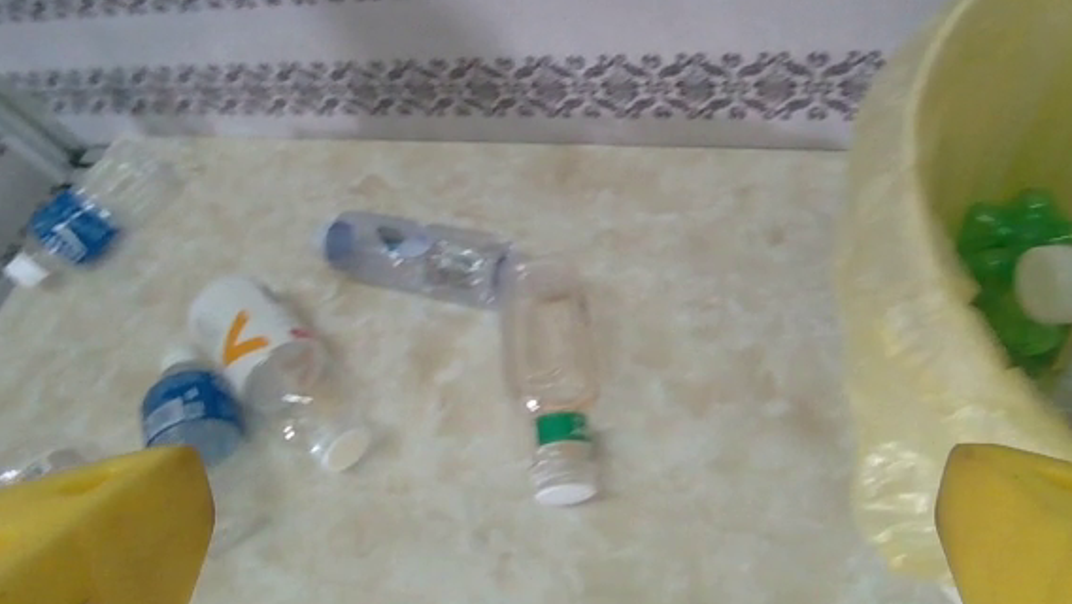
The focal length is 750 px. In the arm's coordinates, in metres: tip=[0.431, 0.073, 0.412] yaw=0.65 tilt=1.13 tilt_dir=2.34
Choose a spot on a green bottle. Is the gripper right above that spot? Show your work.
Green bottle: pixel (1005, 270)
Where the gripper would land: below the image
Offset right in the image ≈ 0.147 m
Offset up in the image ≈ 0.155 m
Image right, in the arm's axes = (cos(yaw), sin(yaw)) = (cos(0.65), sin(0.65)) = (0.796, 0.605)
Image up, in the arm's axes = (-sin(yaw), cos(yaw)) = (-0.605, 0.796)
Move = offset right × image right + offset up × image up = 0.147 × (0.796, 0.605) + 0.155 × (-0.605, 0.796) = (0.023, 0.212) m
Target = tip + move = (0.431, 0.073) + (0.023, 0.212) = (0.454, 0.285) m
Length of the move = √(0.023² + 0.212²) = 0.213 m
Lined up (within 0.02 m)? 0.213 ≥ 0.02, so no
